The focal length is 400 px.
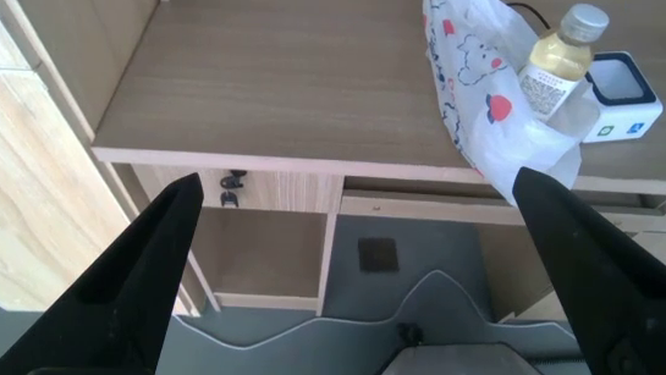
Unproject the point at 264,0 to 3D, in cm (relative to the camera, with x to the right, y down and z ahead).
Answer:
(-12.0, -32.6, 71.0)

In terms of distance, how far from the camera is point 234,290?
1003 millimetres

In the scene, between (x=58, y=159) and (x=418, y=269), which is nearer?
(x=58, y=159)

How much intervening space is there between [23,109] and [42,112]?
19 mm

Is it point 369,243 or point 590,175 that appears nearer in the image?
point 590,175

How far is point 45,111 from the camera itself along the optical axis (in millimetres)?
443

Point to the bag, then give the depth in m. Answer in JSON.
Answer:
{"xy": [478, 72], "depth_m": 0.439}

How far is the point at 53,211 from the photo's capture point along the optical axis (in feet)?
2.029

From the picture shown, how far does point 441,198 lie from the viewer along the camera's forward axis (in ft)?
1.989

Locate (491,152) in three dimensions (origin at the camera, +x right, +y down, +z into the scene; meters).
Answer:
(0.168, -0.037, 0.437)

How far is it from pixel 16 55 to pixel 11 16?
0.121ft

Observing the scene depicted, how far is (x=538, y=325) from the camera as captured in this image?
115.7 cm

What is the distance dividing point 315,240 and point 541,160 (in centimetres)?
75.3

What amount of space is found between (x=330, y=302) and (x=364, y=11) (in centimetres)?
76.8

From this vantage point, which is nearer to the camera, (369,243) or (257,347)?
(257,347)

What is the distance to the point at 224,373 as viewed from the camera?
1018mm

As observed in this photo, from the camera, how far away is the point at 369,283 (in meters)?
1.183

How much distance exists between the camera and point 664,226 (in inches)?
26.41
